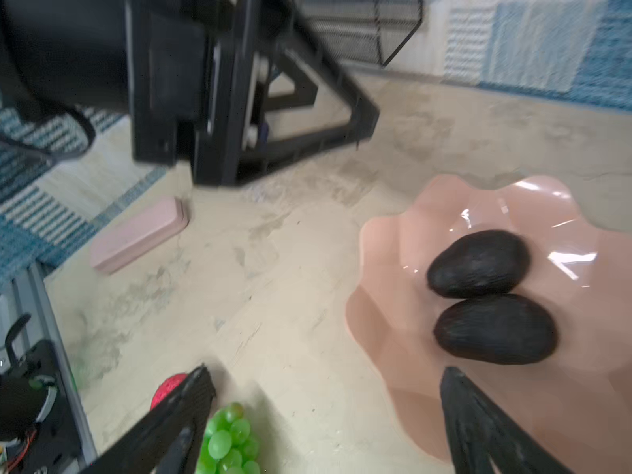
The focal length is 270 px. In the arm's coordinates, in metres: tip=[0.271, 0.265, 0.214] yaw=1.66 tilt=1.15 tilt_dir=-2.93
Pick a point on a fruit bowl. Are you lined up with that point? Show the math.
Fruit bowl: at (616, 395)
Spot straight below the gripper: (378, 429)
Offset right in the image: about 0.175 m
Offset up in the image: about 0.012 m
Image right, in the arm's axes = (cos(yaw), sin(yaw)) = (cos(1.66), sin(1.66)) = (-0.089, 0.996)
Image up, in the arm's axes = (-sin(yaw), cos(yaw)) = (-0.996, -0.089)
Move = offset right * image right + offset up * image up = 0.175 * (-0.089, 0.996) + 0.012 * (-0.996, -0.089) = (-0.028, 0.173) m
Goal = tip + move = (0.271, 0.265) + (-0.028, 0.173) = (0.243, 0.438) m
Distance to move = sqrt((-0.028)^2 + 0.173^2) = 0.175 m
Lined up (within 0.02 m)? 0.175 >= 0.02, so no
